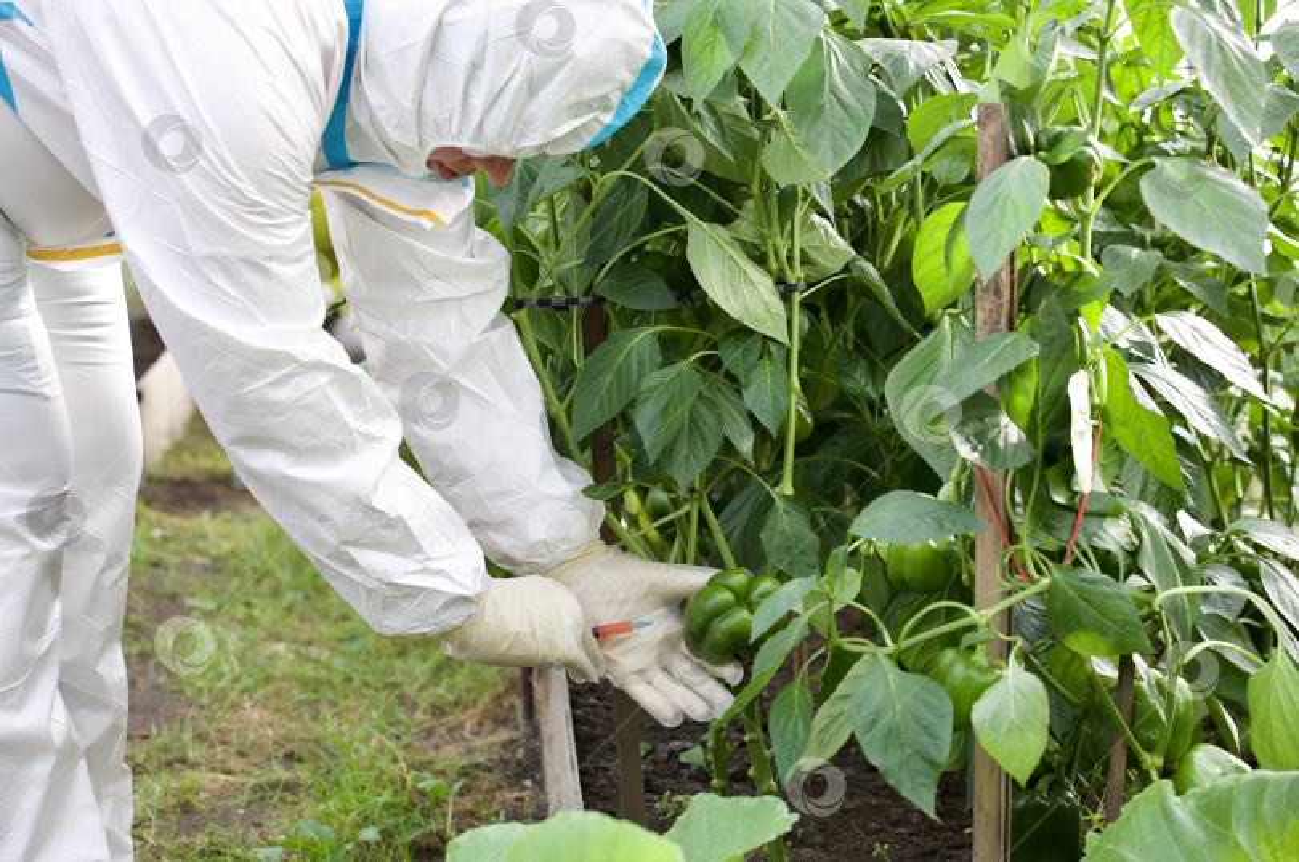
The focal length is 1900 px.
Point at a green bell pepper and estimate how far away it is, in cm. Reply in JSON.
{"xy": [725, 614], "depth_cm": 165.6}
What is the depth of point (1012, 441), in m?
1.450
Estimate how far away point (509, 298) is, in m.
1.872
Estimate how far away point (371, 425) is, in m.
1.649
